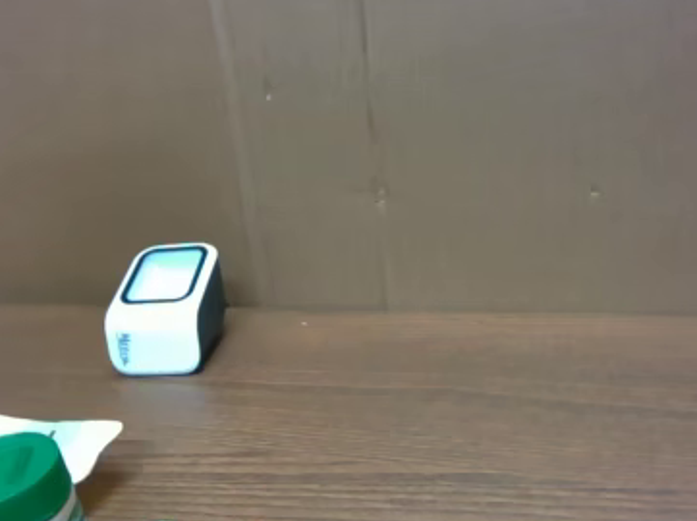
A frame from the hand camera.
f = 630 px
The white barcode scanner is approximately 11.1 centimetres in width.
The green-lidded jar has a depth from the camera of 29.9 centimetres.
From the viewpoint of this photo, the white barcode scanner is 55.9 centimetres away.
